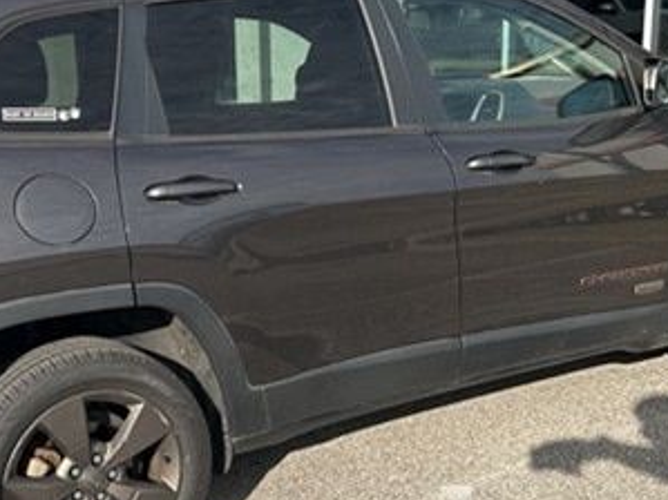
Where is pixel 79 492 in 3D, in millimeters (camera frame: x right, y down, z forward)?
(-740, 707, 2839)

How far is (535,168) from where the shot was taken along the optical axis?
12.0ft

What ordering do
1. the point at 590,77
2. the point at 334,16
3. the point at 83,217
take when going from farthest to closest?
the point at 590,77, the point at 334,16, the point at 83,217

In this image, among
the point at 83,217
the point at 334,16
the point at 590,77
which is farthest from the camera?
the point at 590,77

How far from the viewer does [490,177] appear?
3542 mm

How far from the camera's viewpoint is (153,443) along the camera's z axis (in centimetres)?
296

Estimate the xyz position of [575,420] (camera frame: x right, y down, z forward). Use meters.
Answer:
(0.96, 0.69, 4.18)

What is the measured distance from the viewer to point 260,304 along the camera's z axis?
3.10 meters

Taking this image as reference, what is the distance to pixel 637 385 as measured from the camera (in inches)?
179

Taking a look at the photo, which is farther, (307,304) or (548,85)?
(548,85)

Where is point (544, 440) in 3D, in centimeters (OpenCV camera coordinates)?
(80, 74, 400)

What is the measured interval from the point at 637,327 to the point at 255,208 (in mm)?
1836

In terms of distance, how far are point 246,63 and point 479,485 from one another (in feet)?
5.52

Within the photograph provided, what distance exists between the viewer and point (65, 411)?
2786 mm

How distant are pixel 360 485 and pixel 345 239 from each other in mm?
969

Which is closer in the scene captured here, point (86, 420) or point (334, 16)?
point (86, 420)

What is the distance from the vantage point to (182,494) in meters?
3.02

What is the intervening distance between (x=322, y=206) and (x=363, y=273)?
274 millimetres

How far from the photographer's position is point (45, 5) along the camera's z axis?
2881 mm

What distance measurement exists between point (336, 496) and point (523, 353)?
0.87 m

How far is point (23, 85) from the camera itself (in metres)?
2.81

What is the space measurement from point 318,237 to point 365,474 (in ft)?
3.39

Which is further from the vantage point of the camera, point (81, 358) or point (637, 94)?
point (637, 94)
